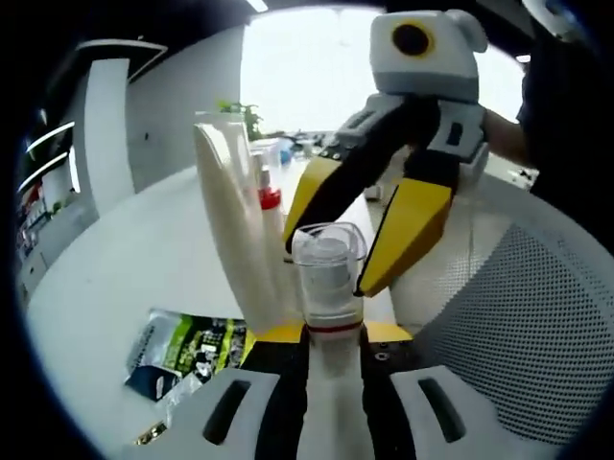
Would you say the spot at x=384, y=95 is behind the spot at x=331, y=163, depth-wise, from the camera's view? (yes/no) Yes
The spot at x=260, y=252 — depth? Roughly is fine. Say it as you would aloud. Eleven centimetres
From this vantage point, how far off is the spot at x=171, y=117? Roughly is fine. Say it as you would aloud. One hundred seventy-two centimetres
Between the spot at x=224, y=241 and the spot at x=389, y=92, what's closest to the camera? The spot at x=224, y=241
Estimate, in the real 3D scene, the distance from the spot at x=331, y=163 to the spot at x=389, y=92. Roughly is fine. Say it as you would aloud. Eight centimetres
How far does the spot at x=331, y=159 lie from the point of view of this shot? Roughly is fine. Say it as you would aloud. Ten centimetres
